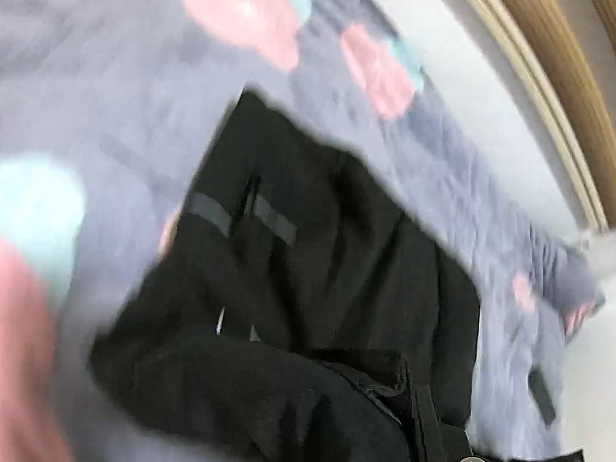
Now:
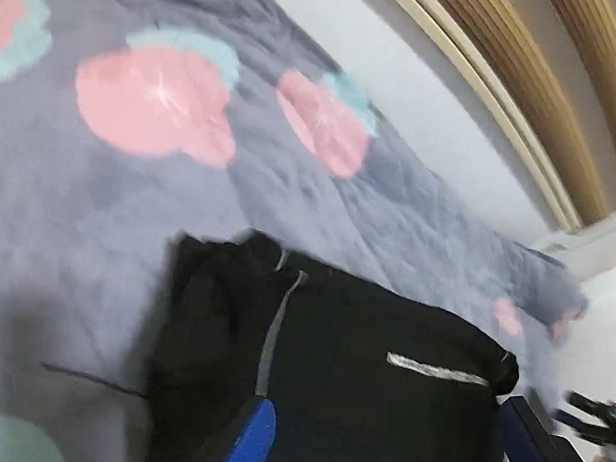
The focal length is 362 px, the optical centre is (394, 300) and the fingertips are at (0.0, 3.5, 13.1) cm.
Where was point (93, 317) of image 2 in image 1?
[155, 122]
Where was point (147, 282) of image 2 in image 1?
[207, 120]
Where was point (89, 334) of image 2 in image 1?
[147, 131]
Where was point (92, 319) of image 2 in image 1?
[155, 123]
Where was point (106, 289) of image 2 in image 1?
[173, 111]
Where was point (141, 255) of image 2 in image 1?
[207, 103]
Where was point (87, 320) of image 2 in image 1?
[150, 122]
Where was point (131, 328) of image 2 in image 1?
[185, 142]
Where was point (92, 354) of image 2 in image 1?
[145, 143]
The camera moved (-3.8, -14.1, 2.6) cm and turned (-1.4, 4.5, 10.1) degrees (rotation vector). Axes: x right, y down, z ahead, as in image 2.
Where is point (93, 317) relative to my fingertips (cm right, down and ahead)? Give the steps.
Match in image 1: (155, 122)
Lens distortion: too large to triangulate
Estimated depth ≈ 21.0 cm
Right of the camera ≈ -23.6 cm
Down from the camera ≈ 1.3 cm
Offset = (right, down, depth) − fingertips = (-23.6, 1.3, 21.0) − (0.0, 3.5, 13.1) = (-23.6, -2.2, 7.9) cm
Is that point where the fingertips would close? no
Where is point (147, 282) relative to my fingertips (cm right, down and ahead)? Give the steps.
Match in image 1: (207, 120)
Lens distortion: too large to triangulate
Estimated depth ≈ 26.1 cm
Right of the camera ≈ -21.4 cm
Down from the camera ≈ -1.6 cm
Offset = (right, down, depth) − fingertips = (-21.4, -1.6, 26.1) − (0.0, 3.5, 13.1) = (-21.4, -5.1, 13.0) cm
Is that point where the fingertips would close? no
